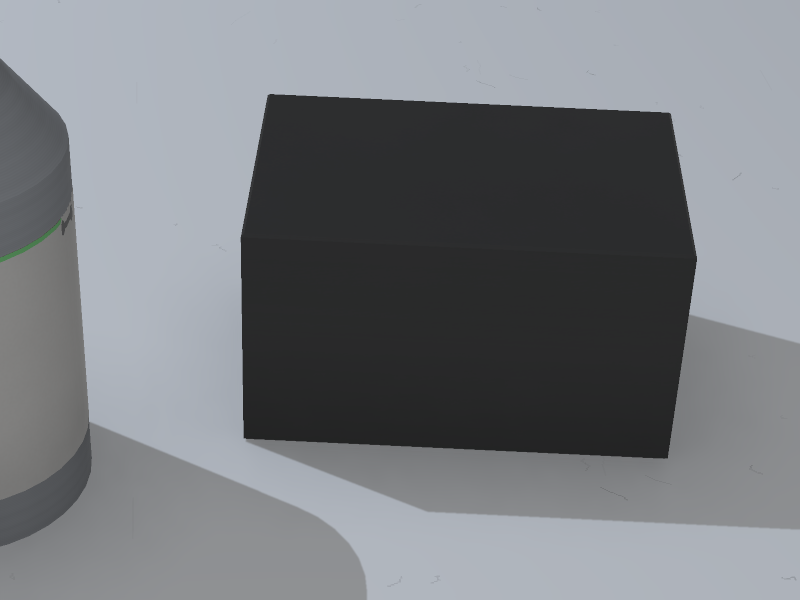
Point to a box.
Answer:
(465, 277)

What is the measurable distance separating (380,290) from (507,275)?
0.033m

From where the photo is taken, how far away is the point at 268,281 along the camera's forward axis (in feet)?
1.594

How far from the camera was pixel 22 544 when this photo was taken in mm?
478

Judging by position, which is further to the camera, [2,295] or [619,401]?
[619,401]

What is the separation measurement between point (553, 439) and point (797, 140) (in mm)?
206

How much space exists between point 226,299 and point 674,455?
145 millimetres

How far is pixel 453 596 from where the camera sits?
468 millimetres

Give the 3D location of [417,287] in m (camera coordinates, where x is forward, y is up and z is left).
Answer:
(0.485, 0.003, -0.004)

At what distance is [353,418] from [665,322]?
0.088m

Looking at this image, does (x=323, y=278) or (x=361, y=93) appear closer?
(x=323, y=278)

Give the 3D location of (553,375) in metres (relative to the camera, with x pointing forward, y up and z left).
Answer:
(0.500, -0.020, -0.041)

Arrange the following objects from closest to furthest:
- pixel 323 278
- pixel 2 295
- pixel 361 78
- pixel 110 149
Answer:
pixel 2 295
pixel 323 278
pixel 110 149
pixel 361 78

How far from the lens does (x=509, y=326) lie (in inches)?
19.34

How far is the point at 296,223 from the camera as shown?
1.586 ft

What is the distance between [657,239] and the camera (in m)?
0.483

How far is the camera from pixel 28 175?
0.431 metres

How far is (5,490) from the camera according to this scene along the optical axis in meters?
0.468
